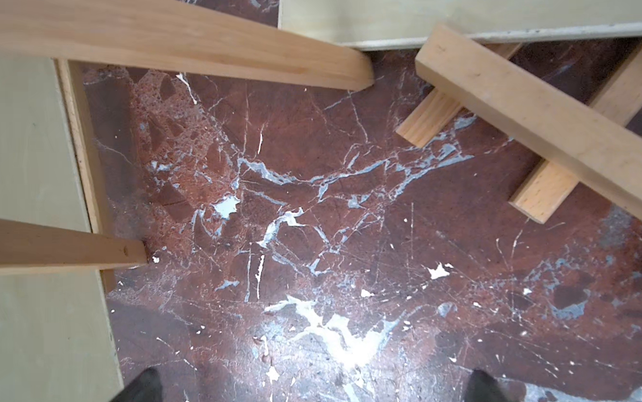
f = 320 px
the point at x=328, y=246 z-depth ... 23.2cm
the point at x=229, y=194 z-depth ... 24.6cm
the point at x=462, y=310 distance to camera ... 21.6cm
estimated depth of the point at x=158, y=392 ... 9.1cm
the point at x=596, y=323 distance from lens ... 20.0cm
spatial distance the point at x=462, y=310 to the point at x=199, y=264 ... 19.5cm
